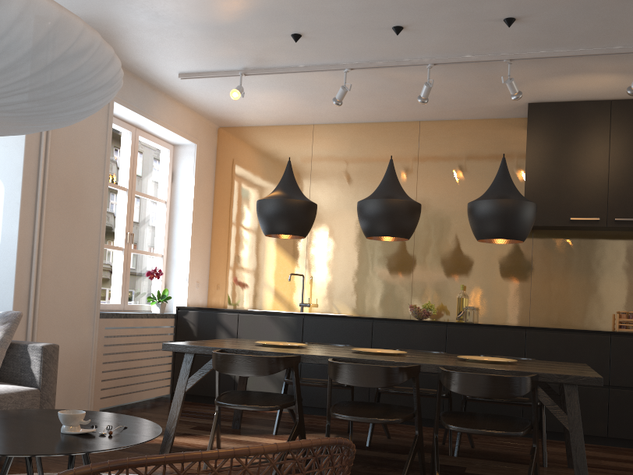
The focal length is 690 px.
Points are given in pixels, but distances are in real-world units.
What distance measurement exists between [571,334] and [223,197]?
3.68 meters

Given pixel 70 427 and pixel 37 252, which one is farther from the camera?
pixel 37 252

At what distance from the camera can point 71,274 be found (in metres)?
5.02

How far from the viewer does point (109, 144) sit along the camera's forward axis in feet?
17.9

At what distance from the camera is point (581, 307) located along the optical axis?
609cm

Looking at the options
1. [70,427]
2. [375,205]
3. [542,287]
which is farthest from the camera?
[542,287]

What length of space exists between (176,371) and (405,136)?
313 cm

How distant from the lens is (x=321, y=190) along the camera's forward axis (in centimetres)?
693

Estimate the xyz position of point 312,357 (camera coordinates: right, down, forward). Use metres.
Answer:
(-0.02, 0.69, 3.90)

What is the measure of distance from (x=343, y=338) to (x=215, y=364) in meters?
2.32

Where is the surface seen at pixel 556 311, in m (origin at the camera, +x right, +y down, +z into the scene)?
(2.14, 0.66, 6.15)

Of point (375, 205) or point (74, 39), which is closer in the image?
point (74, 39)

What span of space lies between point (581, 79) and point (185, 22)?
2.98m

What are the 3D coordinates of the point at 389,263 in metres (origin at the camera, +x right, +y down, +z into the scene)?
(0.70, 0.25, 6.64)

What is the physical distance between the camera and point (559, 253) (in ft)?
20.3

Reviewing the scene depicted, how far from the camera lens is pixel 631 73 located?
5181 millimetres

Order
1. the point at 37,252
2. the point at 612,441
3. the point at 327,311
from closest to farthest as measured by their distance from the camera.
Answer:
1. the point at 37,252
2. the point at 612,441
3. the point at 327,311

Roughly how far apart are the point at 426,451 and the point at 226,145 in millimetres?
3948

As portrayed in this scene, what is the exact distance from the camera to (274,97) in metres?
6.19

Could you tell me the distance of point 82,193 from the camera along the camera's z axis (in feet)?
16.9

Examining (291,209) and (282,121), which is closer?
(291,209)

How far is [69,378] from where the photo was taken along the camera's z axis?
501 centimetres

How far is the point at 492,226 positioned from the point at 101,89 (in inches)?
105
